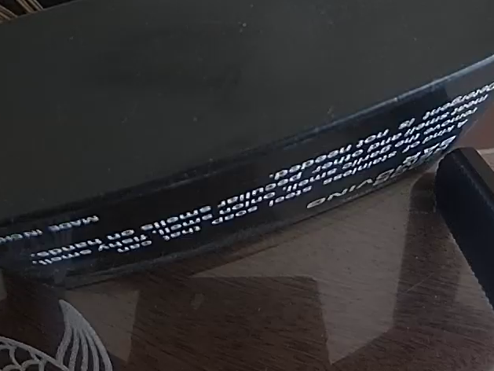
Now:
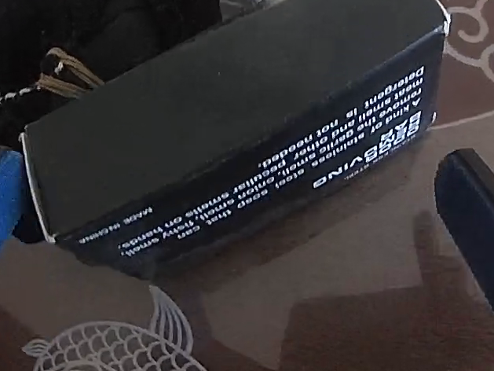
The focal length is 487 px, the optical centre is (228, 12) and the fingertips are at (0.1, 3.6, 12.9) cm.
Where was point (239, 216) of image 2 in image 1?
[206, 233]
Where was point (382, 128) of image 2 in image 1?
[415, 148]
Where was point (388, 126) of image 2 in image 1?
[421, 146]
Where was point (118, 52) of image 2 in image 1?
out of view
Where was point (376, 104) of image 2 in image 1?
[432, 118]
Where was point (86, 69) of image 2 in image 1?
out of view
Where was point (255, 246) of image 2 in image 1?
[209, 269]
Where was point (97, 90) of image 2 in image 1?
[33, 17]
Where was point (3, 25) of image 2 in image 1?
out of view
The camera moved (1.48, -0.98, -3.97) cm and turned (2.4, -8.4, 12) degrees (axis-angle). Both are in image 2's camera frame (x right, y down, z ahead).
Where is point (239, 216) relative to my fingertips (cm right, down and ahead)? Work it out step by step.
Match in image 1: (206, 233)
Lens distortion: noticeable, but triangulation still works here
Without the rotation = (206, 233) rotated by (-2.4, 8.4, -12) degrees = (328, 253)
Shift in x = 328 - 239 = 89 px
Pixels from centre = 328 - 228 = 100 px
Depth = (focal length * move right - pixels from centre * move ahead) / shift = (487 * 1.48 - 100 * (-3.97)) / 89 = (720.76 - (-397)) / 89 = 1117.76 / 89 = 12.6 cm
Right of the camera ~ 0.3 cm
Down from the camera ~ 5.6 cm
From the fingertips = (right, down, depth) - fingertips = (0.3, 5.6, 12.6) - (0.1, 3.6, 12.9) = (0.2, 2.0, -0.3) cm
Would the fingertips close on that exact spot? no
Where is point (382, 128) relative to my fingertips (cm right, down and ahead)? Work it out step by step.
Match in image 1: (415, 148)
Lens distortion: noticeable, but triangulation still works here
Without the rotation = (415, 148) rotated by (-2.4, 8.4, -12) degrees = (534, 128)
Shift in x = 534 - 382 = 152 px
Pixels from centre = 534 - 228 = 306 px
Depth = (focal length * move right - pixels from centre * move ahead) / shift = (487 * 1.48 - 306 * (-3.97)) / 152 = (720.76 - (-1214.82)) / 152 = 1935.58 / 152 = 12.7 cm
Right of the camera ~ 4.3 cm
Down from the camera ~ 3.2 cm
From the fingertips = (right, down, depth) - fingertips = (4.3, 3.2, 12.7) - (0.1, 3.6, 12.9) = (4.2, -0.4, -0.2) cm
Would the fingertips close on that exact spot? maybe
